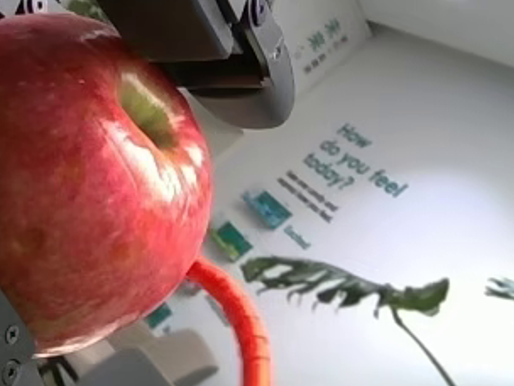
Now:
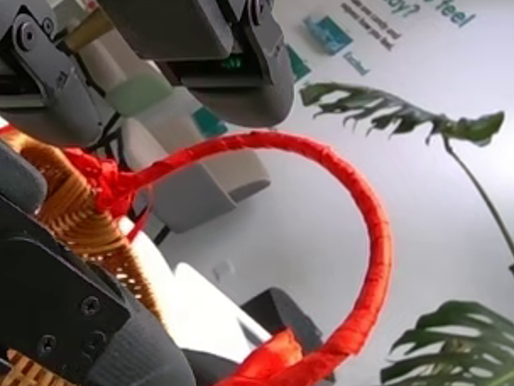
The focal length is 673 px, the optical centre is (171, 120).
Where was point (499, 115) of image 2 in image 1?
[444, 283]
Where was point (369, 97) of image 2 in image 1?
[311, 270]
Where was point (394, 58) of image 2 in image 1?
[334, 230]
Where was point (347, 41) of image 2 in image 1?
[286, 215]
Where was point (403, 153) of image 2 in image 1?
[351, 327]
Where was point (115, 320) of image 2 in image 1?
on the gripper
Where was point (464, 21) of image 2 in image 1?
[397, 191]
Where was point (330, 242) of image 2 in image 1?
out of view
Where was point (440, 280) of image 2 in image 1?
out of view
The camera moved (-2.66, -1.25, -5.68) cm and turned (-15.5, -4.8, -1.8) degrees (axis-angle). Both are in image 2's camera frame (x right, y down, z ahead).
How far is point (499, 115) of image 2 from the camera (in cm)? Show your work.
In image 1: (444, 283)
Lens distortion: small
Corrected for the turn = (444, 283) rotated by (15.5, 4.8, 1.8) degrees = (500, 110)
Shift in y = 110 - 115 = -5 px, too small to triangulate
Depth ≈ 201.7 cm
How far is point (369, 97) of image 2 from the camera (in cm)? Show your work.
In image 1: (311, 270)
Lens distortion: small
Corrected for the turn = (311, 270) rotated by (15.5, 4.8, 1.8) degrees = (365, 92)
Shift in y = 92 - 97 = -5 px, too small to triangulate
Depth ≈ 216.0 cm
